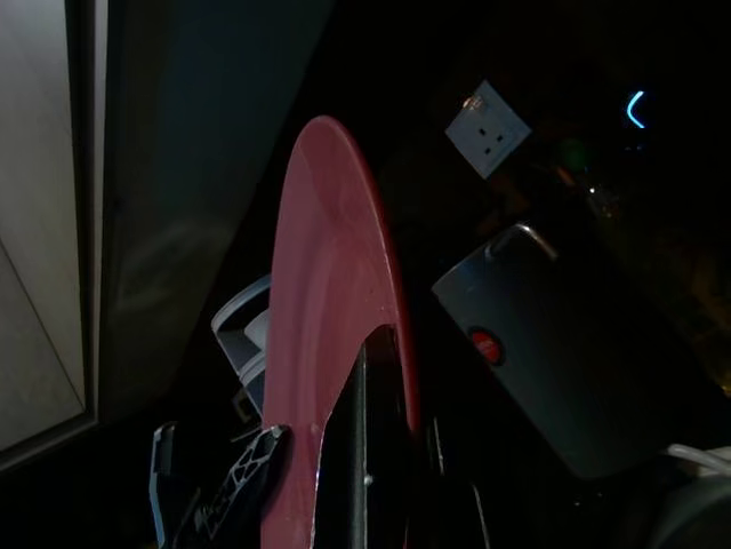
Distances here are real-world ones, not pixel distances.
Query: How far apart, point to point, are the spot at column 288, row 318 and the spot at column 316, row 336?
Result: approx. 3.4 cm
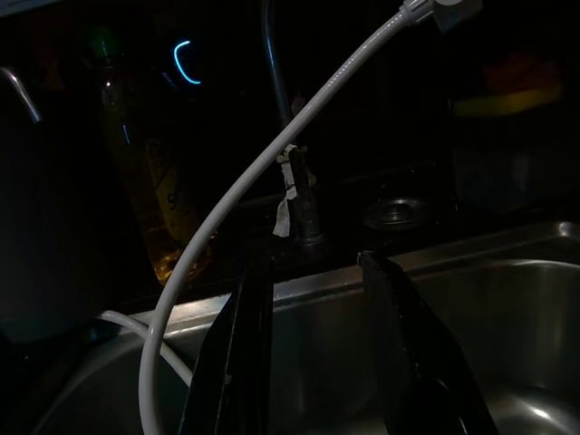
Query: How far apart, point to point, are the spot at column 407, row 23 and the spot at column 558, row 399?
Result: approx. 37.6 cm
